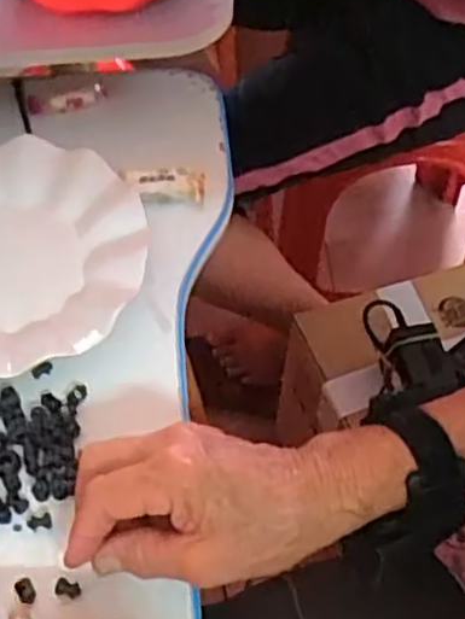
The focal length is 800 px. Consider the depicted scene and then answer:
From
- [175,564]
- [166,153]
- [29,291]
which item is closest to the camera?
[175,564]

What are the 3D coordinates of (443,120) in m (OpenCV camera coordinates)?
(0.215, -0.193, 0.834)

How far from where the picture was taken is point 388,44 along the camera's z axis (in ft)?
2.59

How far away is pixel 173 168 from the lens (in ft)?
1.81

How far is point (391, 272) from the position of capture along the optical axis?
1381mm

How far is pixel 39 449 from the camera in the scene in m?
0.44

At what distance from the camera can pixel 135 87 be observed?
0.61 metres

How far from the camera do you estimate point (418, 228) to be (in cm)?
136.8

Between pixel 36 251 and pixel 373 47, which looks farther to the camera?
pixel 373 47

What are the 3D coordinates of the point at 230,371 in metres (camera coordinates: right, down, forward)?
(-0.004, 0.091, 1.179)

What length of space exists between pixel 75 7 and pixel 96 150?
0.306 feet

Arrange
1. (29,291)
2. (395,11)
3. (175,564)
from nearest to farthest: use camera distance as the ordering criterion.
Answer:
1. (175,564)
2. (29,291)
3. (395,11)

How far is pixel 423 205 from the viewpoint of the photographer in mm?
1375

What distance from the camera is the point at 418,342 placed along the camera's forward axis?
80.9 centimetres

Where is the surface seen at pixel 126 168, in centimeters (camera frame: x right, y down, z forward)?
(-7.4, -9.8, 55.6)

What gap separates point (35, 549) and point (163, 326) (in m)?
0.15

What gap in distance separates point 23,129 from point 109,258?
133 mm

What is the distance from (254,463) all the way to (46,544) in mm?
126

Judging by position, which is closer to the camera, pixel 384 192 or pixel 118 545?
pixel 118 545

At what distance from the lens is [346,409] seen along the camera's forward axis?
84.1 cm

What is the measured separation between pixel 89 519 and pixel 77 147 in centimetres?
27.4

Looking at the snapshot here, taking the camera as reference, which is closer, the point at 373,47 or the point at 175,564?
the point at 175,564

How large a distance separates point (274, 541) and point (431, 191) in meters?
1.09
